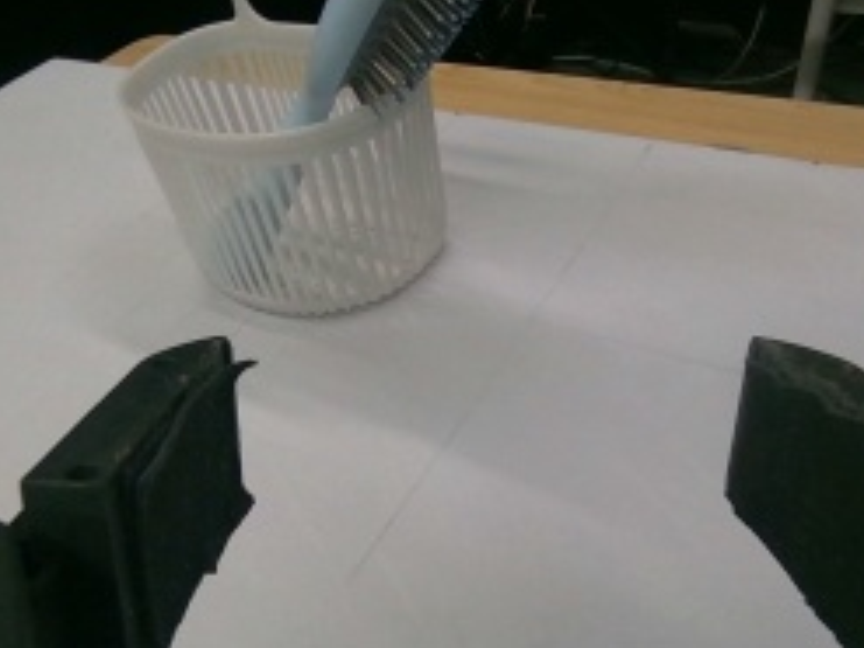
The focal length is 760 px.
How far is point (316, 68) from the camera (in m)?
0.260
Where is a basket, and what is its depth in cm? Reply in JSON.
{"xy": [309, 204], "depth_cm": 29.0}
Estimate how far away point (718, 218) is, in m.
0.346
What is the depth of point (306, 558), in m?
0.252
